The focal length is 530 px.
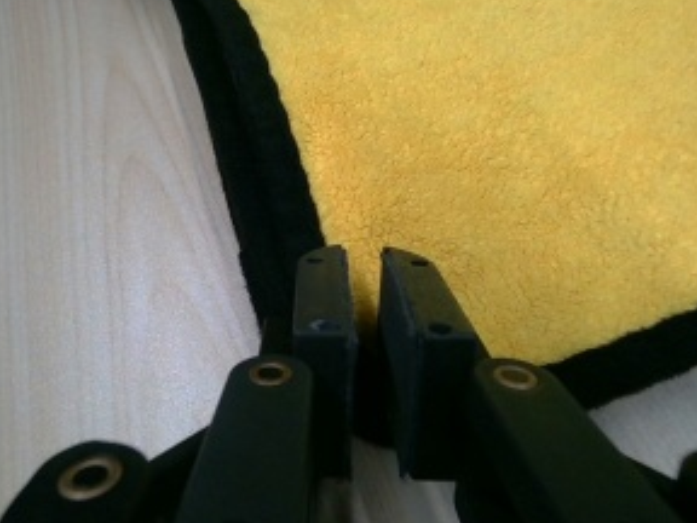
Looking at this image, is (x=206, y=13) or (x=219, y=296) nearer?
(x=219, y=296)

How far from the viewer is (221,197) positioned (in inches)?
5.48

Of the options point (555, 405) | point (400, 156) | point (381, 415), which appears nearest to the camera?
point (555, 405)

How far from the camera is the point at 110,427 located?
0.375 feet

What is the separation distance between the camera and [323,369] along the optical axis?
7.4cm

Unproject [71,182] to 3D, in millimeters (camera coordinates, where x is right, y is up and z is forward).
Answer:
(-80, 23, 144)

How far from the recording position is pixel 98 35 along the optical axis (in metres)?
0.17

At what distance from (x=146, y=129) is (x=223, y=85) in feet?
0.09

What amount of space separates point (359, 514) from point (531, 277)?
5.7 cm

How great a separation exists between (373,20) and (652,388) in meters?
0.12

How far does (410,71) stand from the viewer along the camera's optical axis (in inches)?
5.71

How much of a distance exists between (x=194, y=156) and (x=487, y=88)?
3.23 inches

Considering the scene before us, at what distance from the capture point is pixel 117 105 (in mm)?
157

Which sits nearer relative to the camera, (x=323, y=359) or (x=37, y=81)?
(x=323, y=359)

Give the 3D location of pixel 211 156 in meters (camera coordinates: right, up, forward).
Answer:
(-0.039, 0.030, 0.145)

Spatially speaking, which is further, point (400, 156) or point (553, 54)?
point (553, 54)

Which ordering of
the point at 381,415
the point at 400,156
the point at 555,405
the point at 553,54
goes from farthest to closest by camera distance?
the point at 553,54
the point at 400,156
the point at 381,415
the point at 555,405

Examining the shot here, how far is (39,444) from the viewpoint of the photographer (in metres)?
0.11

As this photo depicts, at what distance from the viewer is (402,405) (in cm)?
8.0

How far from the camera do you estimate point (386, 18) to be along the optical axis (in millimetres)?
161

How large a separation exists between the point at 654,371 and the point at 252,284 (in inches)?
3.16

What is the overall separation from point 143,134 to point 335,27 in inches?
2.61

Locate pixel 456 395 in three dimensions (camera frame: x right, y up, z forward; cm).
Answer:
(1.5, -1.9, 7.6)
